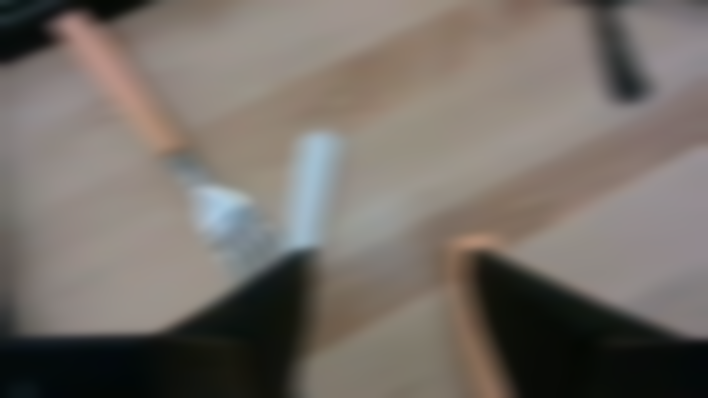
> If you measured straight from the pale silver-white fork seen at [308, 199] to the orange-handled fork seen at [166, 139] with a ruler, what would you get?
Estimated: 0.081 m.
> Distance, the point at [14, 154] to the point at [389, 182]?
Straight line: 0.201 m.
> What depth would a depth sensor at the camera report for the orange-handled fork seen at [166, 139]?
That's 0.184 m.
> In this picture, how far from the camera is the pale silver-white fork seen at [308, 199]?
The depth is 0.175 m.
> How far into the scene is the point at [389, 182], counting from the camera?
It's 0.177 m away.
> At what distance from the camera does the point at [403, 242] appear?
The point at [403, 242] sits about 0.168 m away.
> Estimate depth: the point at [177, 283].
I'd say 0.166 m.
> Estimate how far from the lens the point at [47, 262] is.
0.173 m or so.
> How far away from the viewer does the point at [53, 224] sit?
Roughly 0.178 m.
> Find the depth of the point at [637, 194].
The camera is 0.168 m from the point at [637, 194].
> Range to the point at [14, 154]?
About 0.191 m from the camera.
